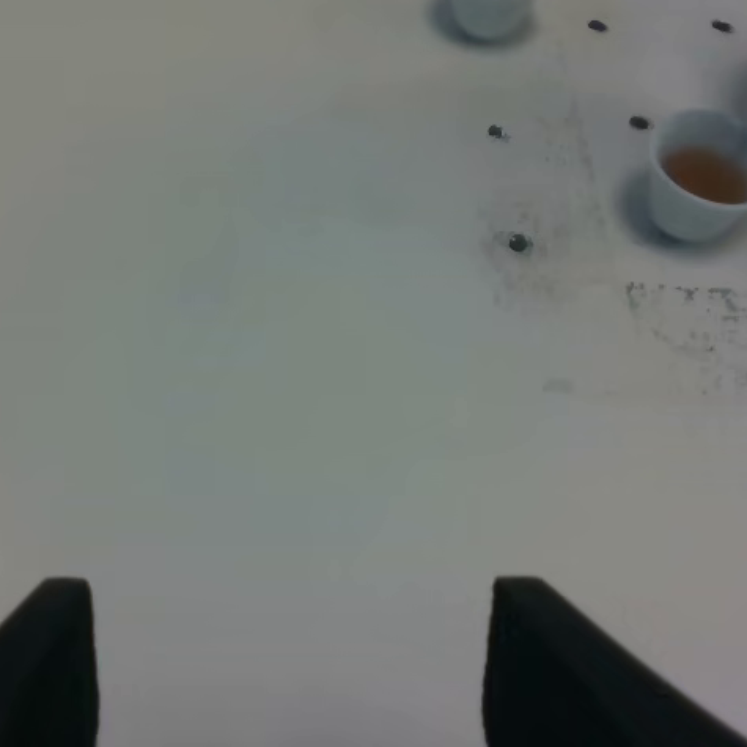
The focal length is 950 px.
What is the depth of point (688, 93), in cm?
51.8
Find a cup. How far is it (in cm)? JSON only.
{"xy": [686, 216], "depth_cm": 43.1}
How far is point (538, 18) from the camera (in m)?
0.548
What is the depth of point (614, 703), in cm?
8.9
